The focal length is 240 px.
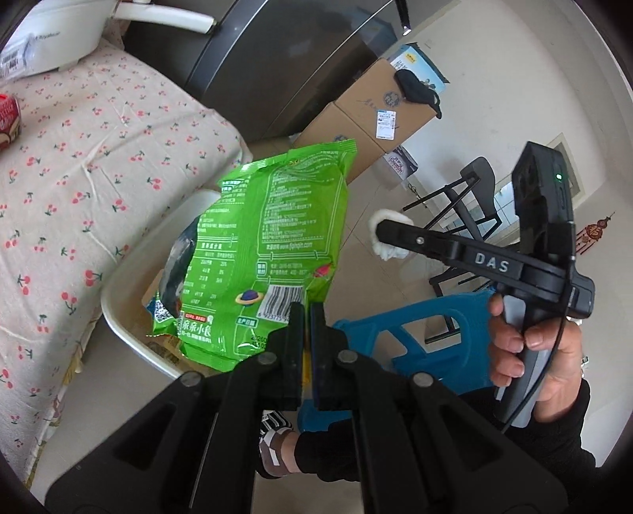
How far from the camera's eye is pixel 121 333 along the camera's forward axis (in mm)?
154

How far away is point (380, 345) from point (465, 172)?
1365 millimetres

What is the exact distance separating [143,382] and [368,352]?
1.561 ft

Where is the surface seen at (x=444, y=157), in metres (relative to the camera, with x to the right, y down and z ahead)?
(1.445, -0.951, 2.133)

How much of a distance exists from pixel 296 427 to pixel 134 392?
0.35 m

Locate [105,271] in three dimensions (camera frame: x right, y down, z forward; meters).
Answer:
(-0.152, 0.018, 0.137)

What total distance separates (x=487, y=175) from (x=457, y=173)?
81.8 cm

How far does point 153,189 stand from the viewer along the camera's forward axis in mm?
188

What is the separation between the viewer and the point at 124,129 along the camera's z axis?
0.615ft

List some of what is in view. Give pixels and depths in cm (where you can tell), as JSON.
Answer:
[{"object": "tissue", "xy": [390, 251], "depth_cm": 18.8}, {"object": "green snack bag", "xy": [269, 253], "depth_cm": 13.6}, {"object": "white bin", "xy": [130, 328]}]

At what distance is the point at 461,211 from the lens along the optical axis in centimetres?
144.7

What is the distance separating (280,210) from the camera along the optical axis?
0.466 feet

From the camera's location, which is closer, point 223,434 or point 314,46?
point 223,434

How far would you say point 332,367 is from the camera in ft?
0.25

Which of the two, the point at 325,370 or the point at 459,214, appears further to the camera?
the point at 459,214

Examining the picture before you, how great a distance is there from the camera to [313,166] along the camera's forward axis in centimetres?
15.5

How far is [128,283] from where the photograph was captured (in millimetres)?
207

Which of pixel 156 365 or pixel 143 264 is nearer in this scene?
pixel 156 365
